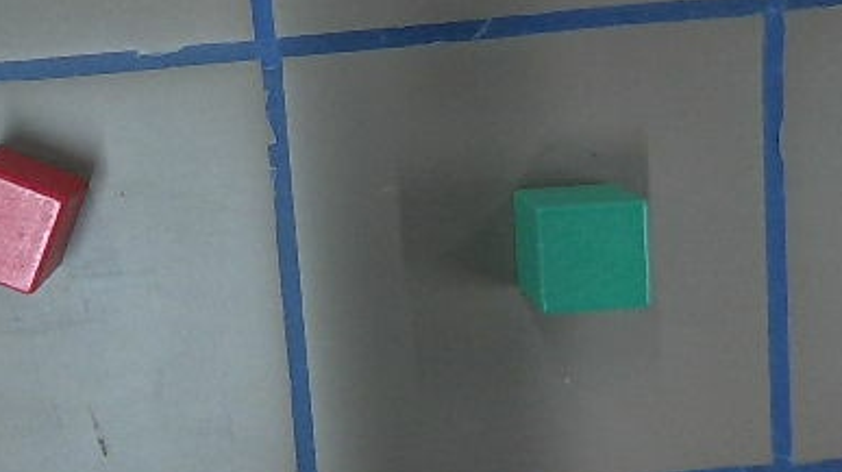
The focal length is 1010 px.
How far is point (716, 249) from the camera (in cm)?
48.6
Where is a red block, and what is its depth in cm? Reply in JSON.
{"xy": [11, 209], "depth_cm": 43.9}
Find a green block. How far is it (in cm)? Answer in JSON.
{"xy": [582, 233], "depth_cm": 44.0}
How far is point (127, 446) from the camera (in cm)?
50.6
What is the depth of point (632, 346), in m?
0.495
